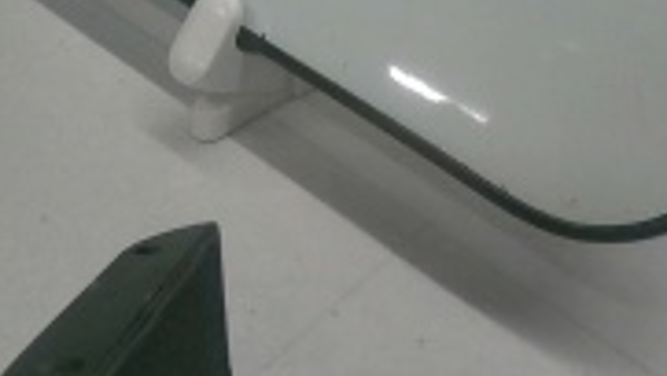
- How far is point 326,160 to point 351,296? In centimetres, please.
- 4.1 cm
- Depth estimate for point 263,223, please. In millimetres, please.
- 185 mm
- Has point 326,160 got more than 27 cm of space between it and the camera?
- nope
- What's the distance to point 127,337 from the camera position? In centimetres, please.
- 7.3 cm
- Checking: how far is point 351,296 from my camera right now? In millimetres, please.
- 171 mm
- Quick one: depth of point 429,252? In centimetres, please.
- 17.9 cm
